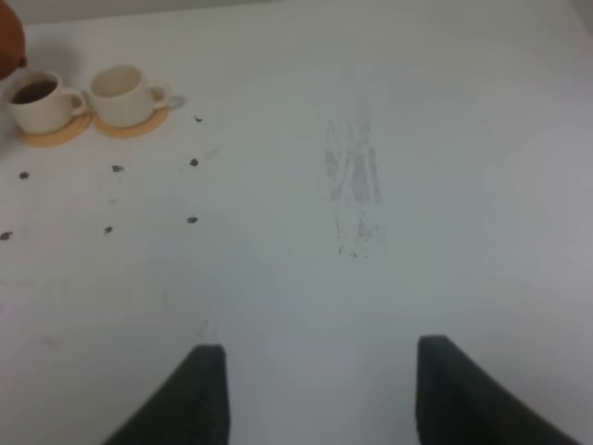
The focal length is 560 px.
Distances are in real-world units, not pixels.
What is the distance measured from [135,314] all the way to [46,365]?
6.8cm

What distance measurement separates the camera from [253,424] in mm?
354

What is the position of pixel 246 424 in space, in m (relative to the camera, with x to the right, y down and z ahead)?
(-0.031, 0.125, 0.354)

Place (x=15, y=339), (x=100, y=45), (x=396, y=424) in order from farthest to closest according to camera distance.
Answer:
(x=100, y=45), (x=15, y=339), (x=396, y=424)

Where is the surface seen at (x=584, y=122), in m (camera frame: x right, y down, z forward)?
(0.262, -0.094, 0.510)

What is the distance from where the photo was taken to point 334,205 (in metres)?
0.469

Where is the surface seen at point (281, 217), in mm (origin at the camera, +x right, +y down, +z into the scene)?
(-11, -7, 466)

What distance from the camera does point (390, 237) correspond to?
1.450 feet

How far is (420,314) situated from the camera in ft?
1.296

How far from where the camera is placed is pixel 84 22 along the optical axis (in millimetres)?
707

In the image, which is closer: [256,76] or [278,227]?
[278,227]

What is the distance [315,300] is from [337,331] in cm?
3.0

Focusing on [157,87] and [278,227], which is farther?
[157,87]

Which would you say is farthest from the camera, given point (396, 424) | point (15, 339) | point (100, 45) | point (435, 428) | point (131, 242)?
point (100, 45)

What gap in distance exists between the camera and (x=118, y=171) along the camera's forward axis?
521 millimetres

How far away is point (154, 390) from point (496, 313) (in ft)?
0.785

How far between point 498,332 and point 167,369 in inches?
8.95

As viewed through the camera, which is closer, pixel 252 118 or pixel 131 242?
pixel 131 242

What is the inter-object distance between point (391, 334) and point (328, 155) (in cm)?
19.0

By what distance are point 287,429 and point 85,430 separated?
13.0 cm

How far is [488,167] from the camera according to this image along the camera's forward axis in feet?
1.585

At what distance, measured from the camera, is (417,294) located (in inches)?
15.98

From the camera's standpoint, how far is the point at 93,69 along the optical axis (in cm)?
63.6
